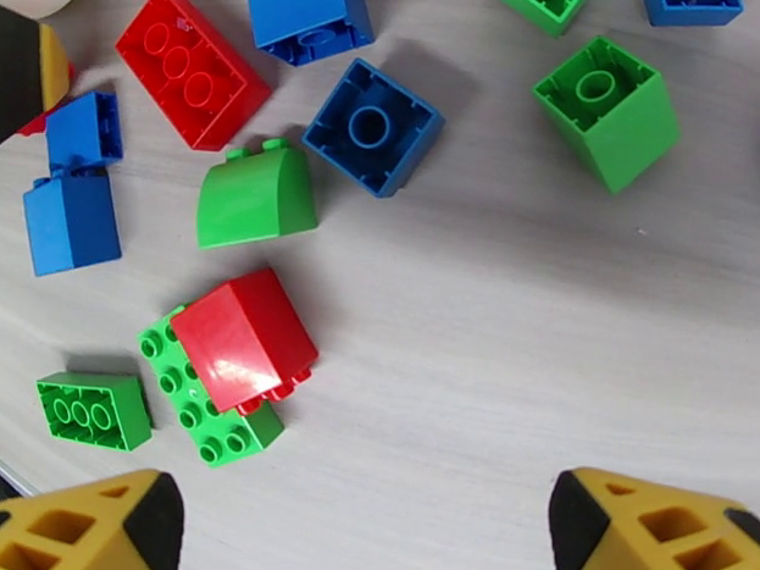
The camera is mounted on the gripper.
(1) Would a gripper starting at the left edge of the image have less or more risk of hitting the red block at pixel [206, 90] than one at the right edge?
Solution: more
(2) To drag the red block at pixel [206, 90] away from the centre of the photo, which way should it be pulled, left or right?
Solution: left
